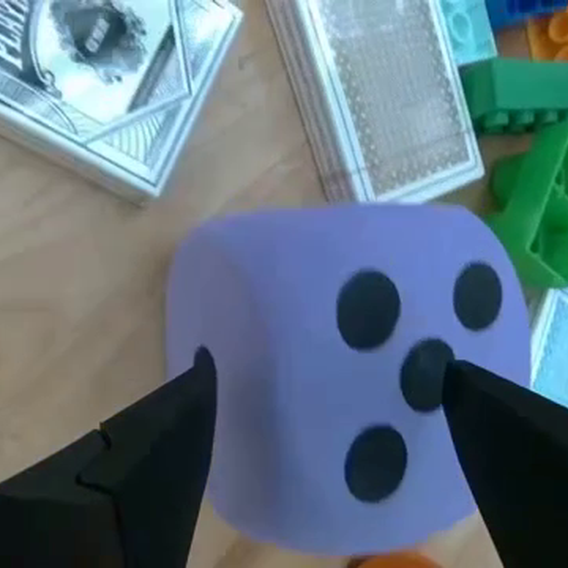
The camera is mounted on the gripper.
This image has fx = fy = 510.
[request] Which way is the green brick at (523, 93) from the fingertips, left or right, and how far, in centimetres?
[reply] About 8.7 cm to the right, I think.
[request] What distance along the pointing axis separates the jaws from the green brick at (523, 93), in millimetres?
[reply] It's 122 mm.
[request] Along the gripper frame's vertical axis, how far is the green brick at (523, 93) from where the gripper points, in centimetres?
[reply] It's 6.0 cm up.
